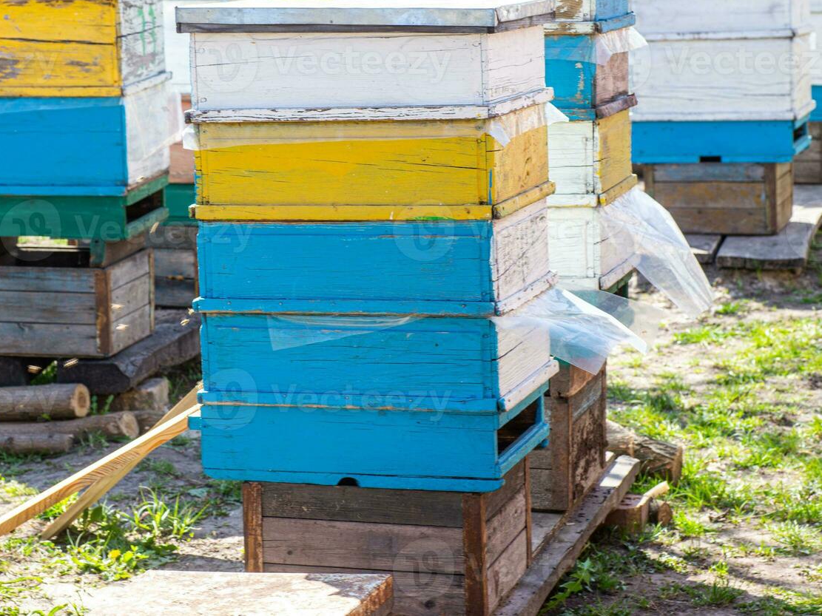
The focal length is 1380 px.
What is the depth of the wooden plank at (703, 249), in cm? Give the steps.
Opposite edges: (685, 237), (723, 238)
Actual size ≈ 20.8 cm
Size in pixels = √((723 - 685)² + (238 - 237)²) = 38 px
Distance = focal length × actual size / size in pixels = 1380 × 20.8 / 38 = 755.4 cm
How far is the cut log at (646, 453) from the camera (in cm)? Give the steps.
Opposite edges: (606, 439), (682, 466)
Actual size ≈ 28.9 cm
Size in pixels = √((682 - 606)² + (466 - 439)²) = 81 px
Distance = focal length × actual size / size in pixels = 1380 × 28.9 / 81 = 492.4 cm
